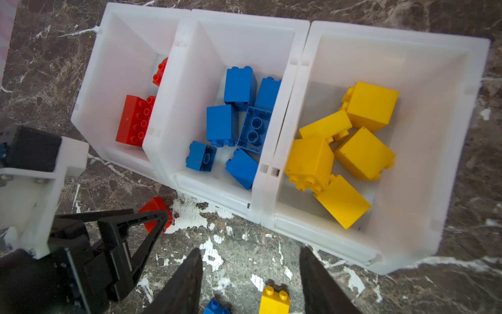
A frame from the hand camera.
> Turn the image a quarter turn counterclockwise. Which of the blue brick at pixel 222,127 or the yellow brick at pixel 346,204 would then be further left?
the blue brick
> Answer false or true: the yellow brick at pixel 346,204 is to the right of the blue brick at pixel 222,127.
true
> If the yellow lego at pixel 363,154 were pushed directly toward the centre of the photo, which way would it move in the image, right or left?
left
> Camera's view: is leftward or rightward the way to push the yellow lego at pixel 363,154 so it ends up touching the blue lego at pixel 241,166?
leftward
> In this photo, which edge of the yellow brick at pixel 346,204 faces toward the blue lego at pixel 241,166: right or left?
left
